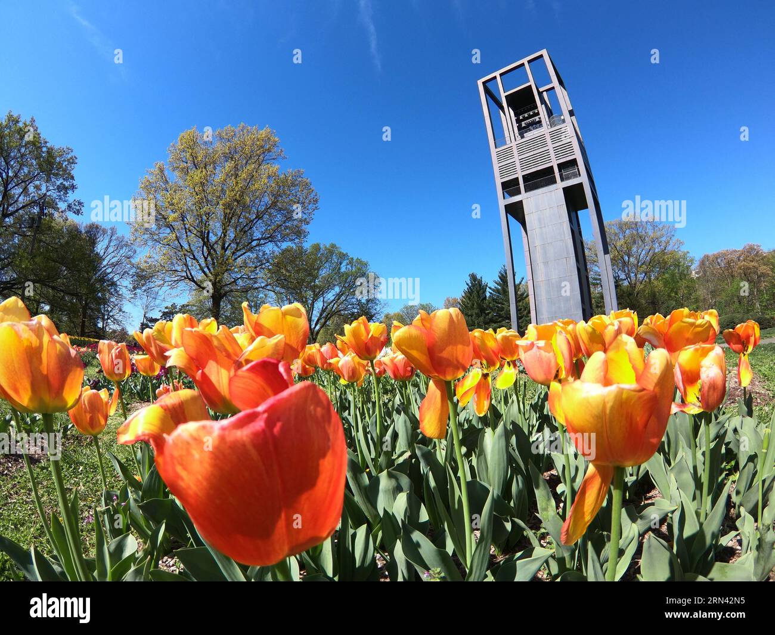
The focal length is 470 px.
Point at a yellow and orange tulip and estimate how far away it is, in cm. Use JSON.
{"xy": [613, 418], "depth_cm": 26.0}
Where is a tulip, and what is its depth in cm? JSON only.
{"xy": [442, 368], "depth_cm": 39.1}
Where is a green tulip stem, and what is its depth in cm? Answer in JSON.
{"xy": [460, 470], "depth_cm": 39.3}
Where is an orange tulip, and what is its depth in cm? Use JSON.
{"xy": [257, 459], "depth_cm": 18.1}
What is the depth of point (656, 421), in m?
0.264
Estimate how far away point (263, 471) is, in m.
0.184
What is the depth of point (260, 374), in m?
0.212
